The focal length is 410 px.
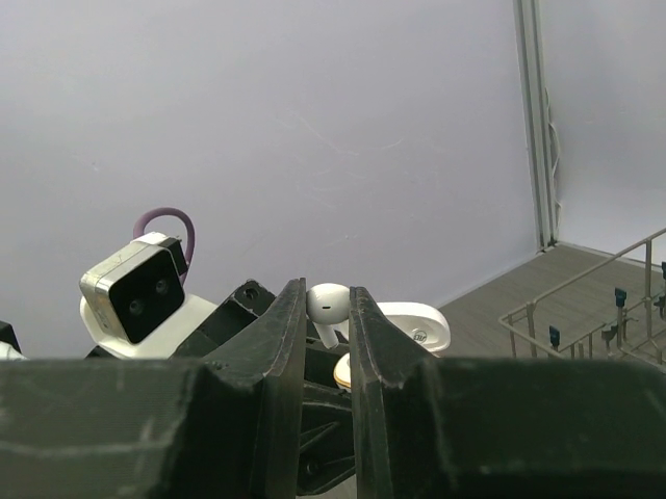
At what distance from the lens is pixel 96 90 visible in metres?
0.516

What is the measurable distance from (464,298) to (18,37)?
2.419 feet

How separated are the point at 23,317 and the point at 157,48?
1.342ft

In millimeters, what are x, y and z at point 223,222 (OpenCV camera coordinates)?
(-169, -39, 620)

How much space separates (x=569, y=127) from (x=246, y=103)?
586mm

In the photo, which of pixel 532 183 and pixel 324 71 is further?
pixel 532 183

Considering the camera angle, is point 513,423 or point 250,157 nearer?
point 513,423

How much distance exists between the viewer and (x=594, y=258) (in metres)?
0.731

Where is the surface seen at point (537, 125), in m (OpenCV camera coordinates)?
(0.388, -0.237, 0.773)

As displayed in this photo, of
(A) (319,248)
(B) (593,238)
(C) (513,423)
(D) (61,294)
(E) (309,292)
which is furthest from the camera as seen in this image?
(B) (593,238)

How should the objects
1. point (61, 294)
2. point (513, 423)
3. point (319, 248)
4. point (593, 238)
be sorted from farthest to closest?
point (593, 238) > point (319, 248) > point (61, 294) > point (513, 423)

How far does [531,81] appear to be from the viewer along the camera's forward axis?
29.23 inches

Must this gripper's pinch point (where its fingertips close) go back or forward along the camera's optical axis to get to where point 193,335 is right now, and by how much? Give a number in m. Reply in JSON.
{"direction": "forward", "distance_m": 0.058}

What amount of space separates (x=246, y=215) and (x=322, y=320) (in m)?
0.510

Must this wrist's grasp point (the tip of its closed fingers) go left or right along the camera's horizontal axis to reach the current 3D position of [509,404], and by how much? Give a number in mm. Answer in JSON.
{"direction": "right", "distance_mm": 16}

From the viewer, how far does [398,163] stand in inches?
27.72

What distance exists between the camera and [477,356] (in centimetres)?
59.0

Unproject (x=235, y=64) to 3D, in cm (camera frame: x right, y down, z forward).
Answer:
(-13.9, -25.8, 56.8)

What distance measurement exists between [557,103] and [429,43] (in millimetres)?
277

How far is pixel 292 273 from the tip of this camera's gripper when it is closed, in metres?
0.540

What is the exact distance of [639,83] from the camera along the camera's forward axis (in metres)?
0.614

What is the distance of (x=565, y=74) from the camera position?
2.323ft

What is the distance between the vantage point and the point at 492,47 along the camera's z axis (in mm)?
712

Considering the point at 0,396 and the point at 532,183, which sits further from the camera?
the point at 532,183

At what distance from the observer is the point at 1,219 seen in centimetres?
51.6

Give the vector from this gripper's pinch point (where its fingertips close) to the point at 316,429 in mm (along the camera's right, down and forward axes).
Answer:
(-5, 62, 30)

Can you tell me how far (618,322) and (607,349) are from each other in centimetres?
4.3
